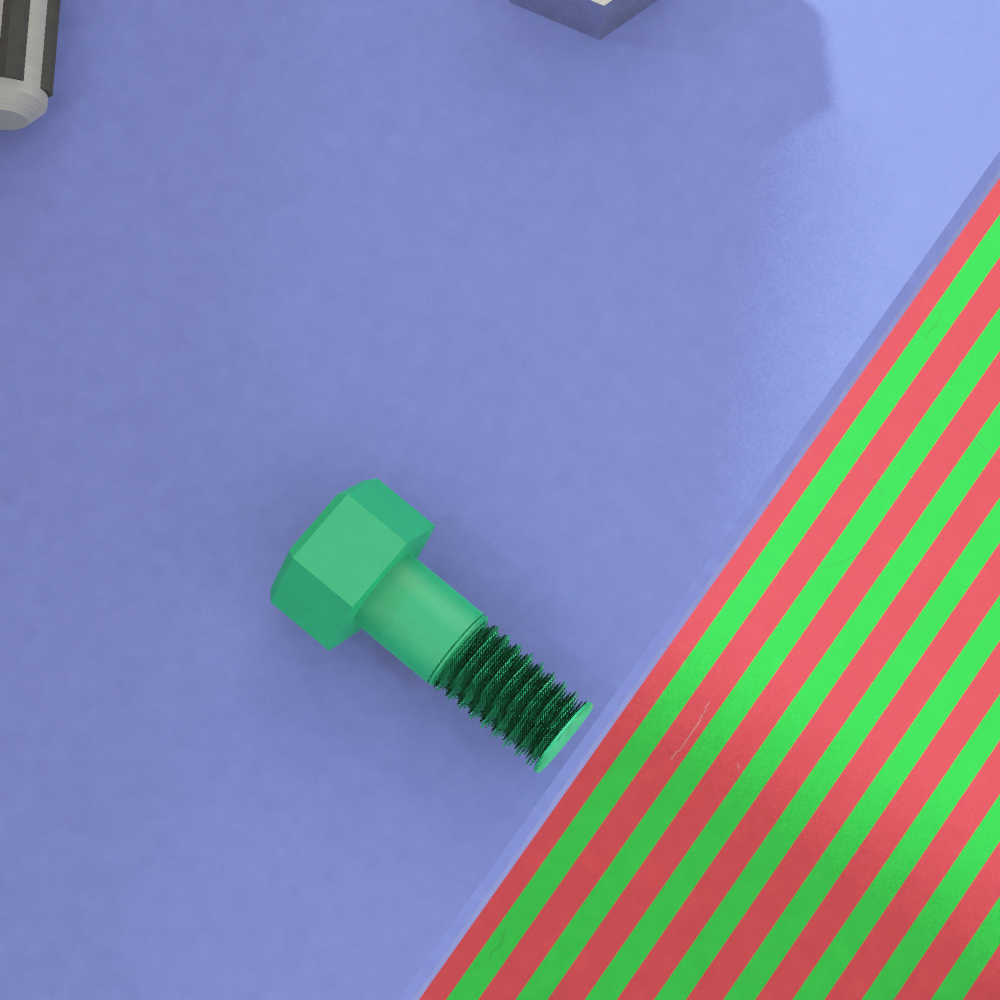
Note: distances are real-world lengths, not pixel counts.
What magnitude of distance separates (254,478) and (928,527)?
696 millimetres

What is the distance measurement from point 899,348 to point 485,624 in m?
0.721

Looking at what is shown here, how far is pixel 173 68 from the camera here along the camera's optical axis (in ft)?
1.662

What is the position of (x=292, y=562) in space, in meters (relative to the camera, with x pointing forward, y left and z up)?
(0.463, 0.035, -0.011)

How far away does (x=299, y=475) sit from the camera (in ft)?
1.610

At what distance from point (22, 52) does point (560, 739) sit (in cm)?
15.7

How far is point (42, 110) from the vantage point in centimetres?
49.5

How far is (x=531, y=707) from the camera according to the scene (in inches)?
18.22

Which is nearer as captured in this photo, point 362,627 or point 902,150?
point 362,627

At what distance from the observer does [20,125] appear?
497 mm

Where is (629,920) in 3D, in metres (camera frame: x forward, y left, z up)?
(1.114, -0.053, -0.173)

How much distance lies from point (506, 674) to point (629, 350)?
0.069 meters

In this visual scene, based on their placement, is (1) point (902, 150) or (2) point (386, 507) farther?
(1) point (902, 150)

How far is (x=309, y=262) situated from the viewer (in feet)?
1.637

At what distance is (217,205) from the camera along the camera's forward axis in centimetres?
50.1

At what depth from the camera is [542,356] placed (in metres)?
0.496
